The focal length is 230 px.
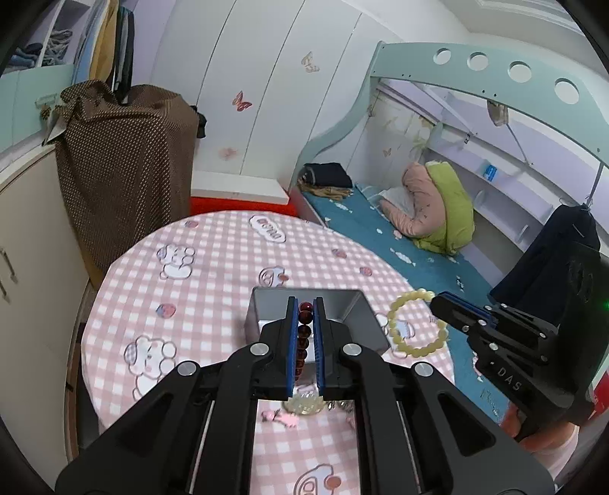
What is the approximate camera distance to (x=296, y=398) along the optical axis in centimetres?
21.2

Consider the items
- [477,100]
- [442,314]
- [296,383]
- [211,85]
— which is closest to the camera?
[442,314]

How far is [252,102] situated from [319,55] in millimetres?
547

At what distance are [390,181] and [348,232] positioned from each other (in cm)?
104.2

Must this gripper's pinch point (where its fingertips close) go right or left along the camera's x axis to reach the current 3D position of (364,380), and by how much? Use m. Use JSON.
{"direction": "right", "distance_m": 0.019}

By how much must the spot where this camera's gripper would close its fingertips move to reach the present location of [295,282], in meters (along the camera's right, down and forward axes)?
(-0.014, 0.025, 0.244)

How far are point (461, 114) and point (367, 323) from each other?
7.133 ft

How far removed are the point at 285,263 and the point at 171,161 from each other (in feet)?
1.935

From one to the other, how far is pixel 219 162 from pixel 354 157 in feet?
3.321

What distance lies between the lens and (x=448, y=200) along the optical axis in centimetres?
130.8

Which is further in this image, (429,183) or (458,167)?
(458,167)

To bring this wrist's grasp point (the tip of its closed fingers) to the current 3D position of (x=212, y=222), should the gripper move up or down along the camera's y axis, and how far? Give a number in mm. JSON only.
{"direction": "up", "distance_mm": 80}

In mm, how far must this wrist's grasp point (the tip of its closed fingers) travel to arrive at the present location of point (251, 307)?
124

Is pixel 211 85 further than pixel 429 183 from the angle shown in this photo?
No

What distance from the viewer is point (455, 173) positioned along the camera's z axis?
137.3 cm

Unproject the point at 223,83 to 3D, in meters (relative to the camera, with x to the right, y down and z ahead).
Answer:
(-0.484, -0.965, 1.095)

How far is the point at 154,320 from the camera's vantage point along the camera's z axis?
0.230m

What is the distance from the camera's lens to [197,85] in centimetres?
103.7

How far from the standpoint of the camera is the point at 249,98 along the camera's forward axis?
47.58 inches

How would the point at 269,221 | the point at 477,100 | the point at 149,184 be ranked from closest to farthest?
the point at 269,221 → the point at 149,184 → the point at 477,100

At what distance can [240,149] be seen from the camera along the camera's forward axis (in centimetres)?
140.8

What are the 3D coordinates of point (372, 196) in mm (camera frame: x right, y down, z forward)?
(527, -381, 1747)

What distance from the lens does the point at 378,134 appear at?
164.9 cm

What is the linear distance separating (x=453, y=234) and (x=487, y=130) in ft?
3.290

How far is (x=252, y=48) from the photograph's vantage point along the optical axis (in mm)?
1000

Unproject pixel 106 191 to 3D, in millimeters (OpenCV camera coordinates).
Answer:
(-686, -186, 576)

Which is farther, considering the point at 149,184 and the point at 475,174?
the point at 475,174
